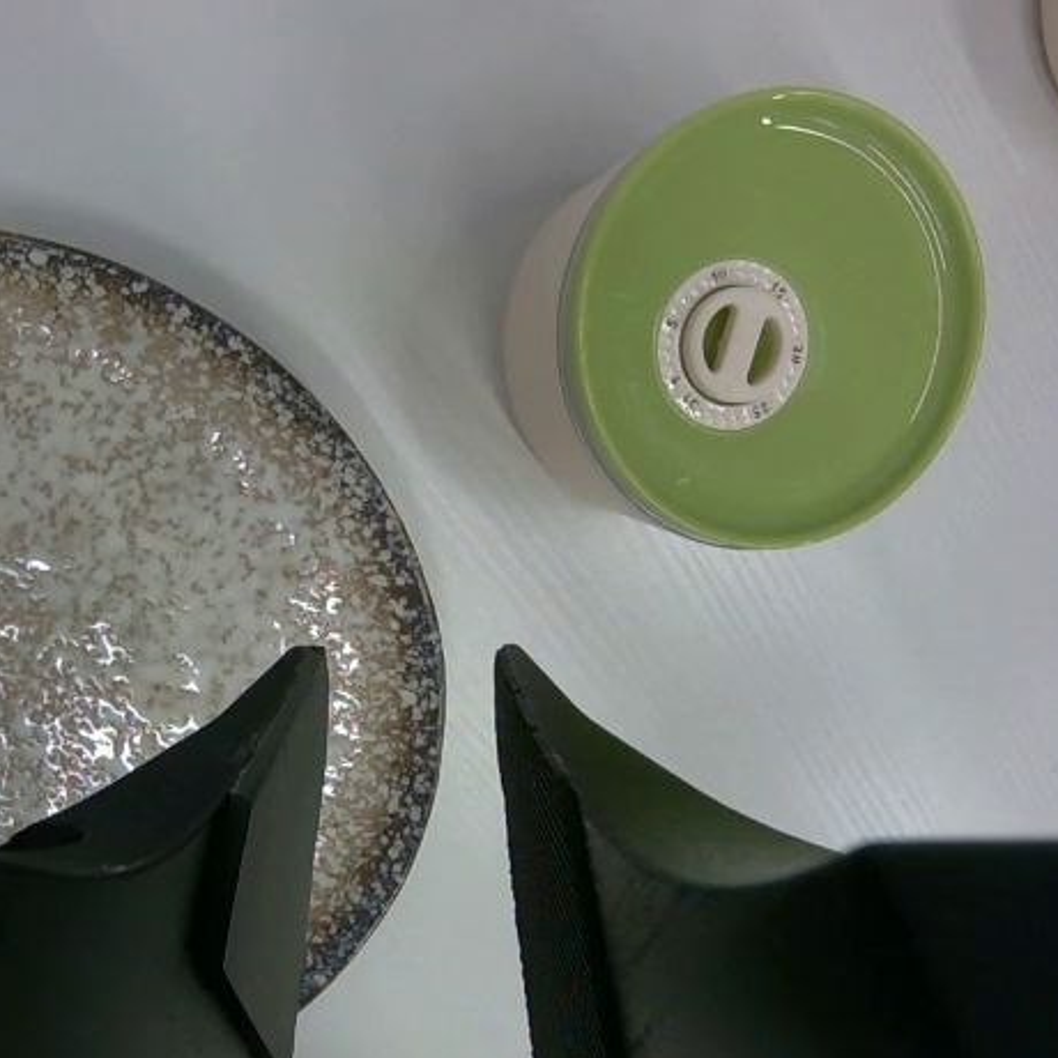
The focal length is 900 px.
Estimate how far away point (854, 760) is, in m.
0.337
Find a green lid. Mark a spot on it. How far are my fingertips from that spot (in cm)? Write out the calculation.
Where the fingertips would meet: at (403, 669), depth ≈ 14.9 cm
Green lid: at (771, 311), depth ≈ 22.9 cm
Forward = object depth - fingertip depth = 22.9 - 14.9 = 8.0 cm
Right of the fingertips ≈ 9.5 cm
Down from the fingertips ≈ -8.1 cm
Distance = √(forward² + right² + down²) = √(8.0² + 9.5² + (-8.1)²) = 14.8 cm
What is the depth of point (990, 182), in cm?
30.7
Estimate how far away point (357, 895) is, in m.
0.291
